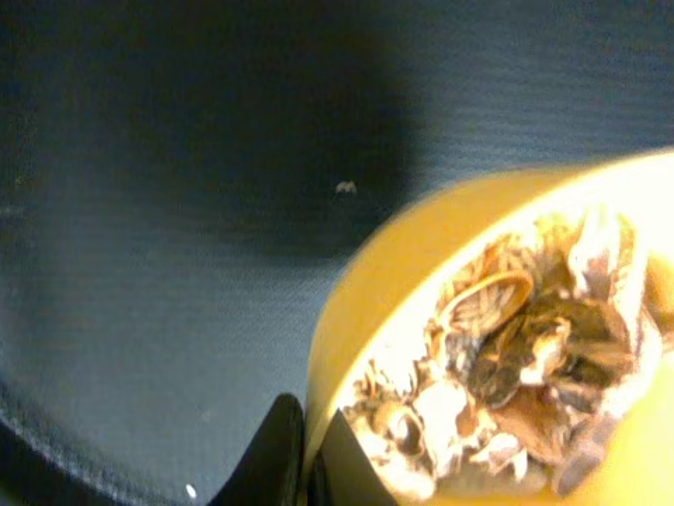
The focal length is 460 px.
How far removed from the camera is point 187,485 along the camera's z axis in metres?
0.198

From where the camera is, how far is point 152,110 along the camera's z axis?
14.6 cm

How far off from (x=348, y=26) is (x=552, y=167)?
0.098 m

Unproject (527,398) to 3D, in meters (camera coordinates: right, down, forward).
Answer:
(0.050, 0.038, 0.123)

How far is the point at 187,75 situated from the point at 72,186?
0.177ft

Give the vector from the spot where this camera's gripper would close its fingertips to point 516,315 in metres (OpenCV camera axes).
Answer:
(0.052, -0.019, 0.024)

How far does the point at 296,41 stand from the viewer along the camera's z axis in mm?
150

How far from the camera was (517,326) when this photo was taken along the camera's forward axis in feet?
0.392

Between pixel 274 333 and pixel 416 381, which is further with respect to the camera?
pixel 274 333

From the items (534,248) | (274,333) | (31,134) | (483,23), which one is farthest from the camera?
(274,333)

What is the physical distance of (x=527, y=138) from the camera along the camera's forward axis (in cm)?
18.0

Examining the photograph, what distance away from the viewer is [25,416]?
0.170 meters

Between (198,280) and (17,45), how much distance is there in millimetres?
94

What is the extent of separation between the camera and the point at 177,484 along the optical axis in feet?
0.646

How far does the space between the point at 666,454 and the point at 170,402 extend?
0.542 feet

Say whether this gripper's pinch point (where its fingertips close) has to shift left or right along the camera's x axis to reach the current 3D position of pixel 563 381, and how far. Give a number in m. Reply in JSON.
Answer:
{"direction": "right", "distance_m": 0.066}

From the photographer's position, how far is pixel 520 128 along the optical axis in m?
0.178

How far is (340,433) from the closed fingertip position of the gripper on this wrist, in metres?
0.022

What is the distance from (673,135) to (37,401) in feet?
0.904

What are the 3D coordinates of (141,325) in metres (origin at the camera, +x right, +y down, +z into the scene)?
(-0.075, 0.028, 0.169)

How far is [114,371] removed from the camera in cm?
17.3

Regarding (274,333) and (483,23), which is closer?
(483,23)

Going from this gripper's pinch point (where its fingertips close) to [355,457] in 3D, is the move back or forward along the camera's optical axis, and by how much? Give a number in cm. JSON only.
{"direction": "back", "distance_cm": 2.8}

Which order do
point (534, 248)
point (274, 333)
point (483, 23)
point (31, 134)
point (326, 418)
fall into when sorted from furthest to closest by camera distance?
point (274, 333)
point (483, 23)
point (31, 134)
point (534, 248)
point (326, 418)

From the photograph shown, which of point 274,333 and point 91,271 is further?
point 274,333

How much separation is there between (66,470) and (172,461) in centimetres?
4.3

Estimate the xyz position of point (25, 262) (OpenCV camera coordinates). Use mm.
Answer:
(-109, 3, 152)
